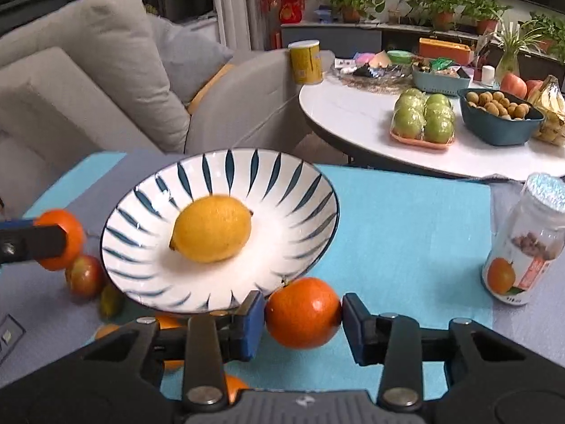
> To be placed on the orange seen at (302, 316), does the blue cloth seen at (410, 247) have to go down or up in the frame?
down
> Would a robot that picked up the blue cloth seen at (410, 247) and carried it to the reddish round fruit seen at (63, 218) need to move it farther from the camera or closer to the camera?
closer
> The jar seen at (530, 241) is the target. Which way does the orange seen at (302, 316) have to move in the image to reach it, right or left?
right
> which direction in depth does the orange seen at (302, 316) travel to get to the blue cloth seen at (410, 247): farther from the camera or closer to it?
farther
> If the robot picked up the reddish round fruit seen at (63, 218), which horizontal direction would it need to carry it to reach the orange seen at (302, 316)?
right
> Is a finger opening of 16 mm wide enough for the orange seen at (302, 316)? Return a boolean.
false
